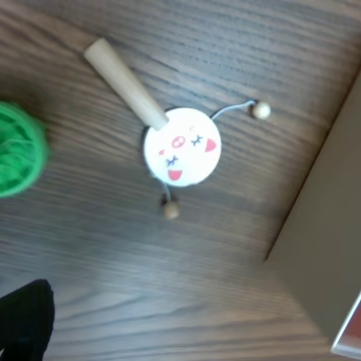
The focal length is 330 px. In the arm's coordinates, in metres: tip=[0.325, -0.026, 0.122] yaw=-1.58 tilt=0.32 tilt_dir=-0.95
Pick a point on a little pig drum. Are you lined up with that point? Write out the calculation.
Little pig drum: pixel (183, 147)
Where the gripper would land: (160, 181)
Error right in the image: about 0.013 m
Error up in the image: about 0.023 m
Image right, in the arm's axes = (cos(yaw), sin(yaw)) = (cos(-1.58), sin(-1.58)) = (-0.009, -1.000)
Image up, in the arm's axes = (-sin(yaw), cos(yaw)) = (1.000, -0.009)
Move = error right * image right + error up * image up = 0.013 * (-0.009, -1.000) + 0.023 * (1.000, -0.009) = (0.023, -0.013) m
Target = tip + move = (0.325, -0.026) + (0.023, -0.013) = (0.348, -0.039) m
Distance to move = sqrt(0.023^2 + (-0.013)^2) = 0.026 m
Lined up (within 0.02 m)? 0.026 >= 0.02, so no
